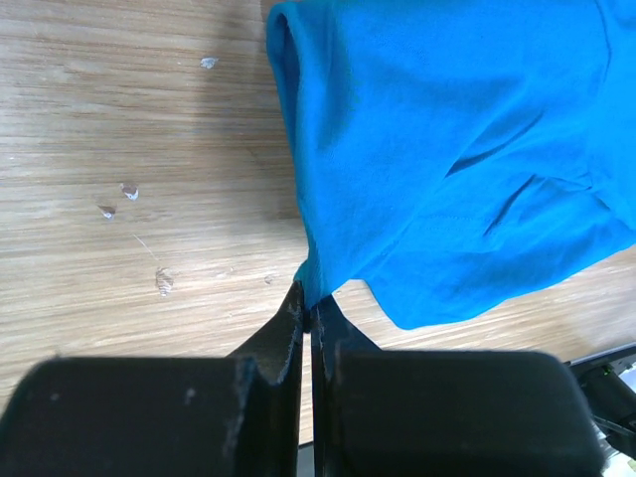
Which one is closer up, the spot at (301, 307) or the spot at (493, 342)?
spot at (301, 307)

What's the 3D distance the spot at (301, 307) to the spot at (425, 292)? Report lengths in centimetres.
12.7

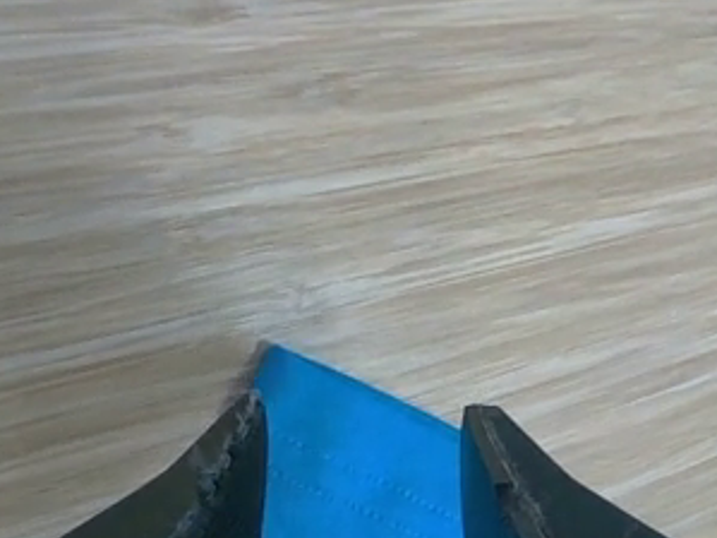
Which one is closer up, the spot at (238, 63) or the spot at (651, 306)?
spot at (238, 63)

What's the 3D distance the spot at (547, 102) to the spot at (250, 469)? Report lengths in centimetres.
12.3

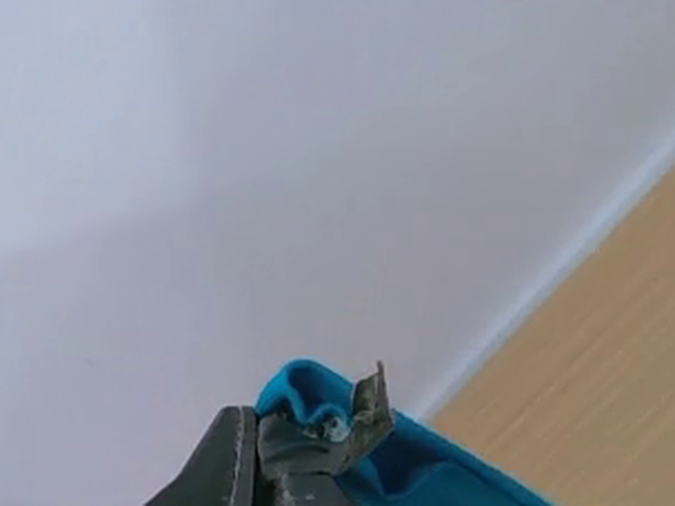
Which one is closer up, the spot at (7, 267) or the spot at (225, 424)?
spot at (225, 424)

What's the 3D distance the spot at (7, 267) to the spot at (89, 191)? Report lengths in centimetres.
12.5

